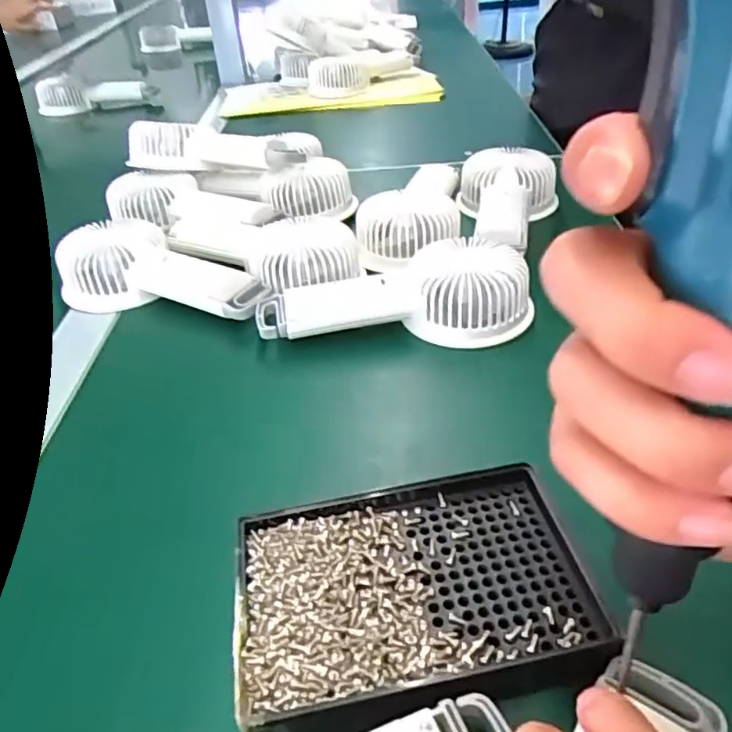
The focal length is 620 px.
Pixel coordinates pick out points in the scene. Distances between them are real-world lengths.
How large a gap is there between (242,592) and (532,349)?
24.2cm

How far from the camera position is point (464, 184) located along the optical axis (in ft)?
1.819

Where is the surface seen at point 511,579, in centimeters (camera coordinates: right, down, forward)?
(5.9, 8.7, 25.0)

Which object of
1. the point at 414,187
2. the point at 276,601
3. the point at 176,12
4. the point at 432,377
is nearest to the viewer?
the point at 276,601

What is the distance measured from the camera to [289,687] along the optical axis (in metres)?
0.215

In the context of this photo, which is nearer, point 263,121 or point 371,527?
point 371,527

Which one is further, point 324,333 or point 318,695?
point 324,333

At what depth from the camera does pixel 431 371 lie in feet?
1.265

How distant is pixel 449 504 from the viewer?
28.3cm

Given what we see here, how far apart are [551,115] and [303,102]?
335mm

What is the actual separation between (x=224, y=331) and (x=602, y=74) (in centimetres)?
51.9

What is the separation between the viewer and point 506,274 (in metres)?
0.399

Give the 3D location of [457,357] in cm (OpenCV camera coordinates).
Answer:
(5.8, -0.6, 39.5)

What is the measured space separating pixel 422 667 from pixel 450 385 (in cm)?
18.3

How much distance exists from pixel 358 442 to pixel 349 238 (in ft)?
0.641

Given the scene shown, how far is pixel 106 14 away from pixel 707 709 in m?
1.959

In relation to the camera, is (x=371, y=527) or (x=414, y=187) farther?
(x=414, y=187)

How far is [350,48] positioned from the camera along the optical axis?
3.004 feet

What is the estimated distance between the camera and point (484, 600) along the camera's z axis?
9.59 inches

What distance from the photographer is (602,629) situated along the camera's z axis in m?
0.231

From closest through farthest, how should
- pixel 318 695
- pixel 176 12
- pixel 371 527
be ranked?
pixel 318 695, pixel 371 527, pixel 176 12

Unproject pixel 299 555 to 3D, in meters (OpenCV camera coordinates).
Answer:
(-0.028, 0.080, 0.259)

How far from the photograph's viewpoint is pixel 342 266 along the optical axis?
45.3 cm
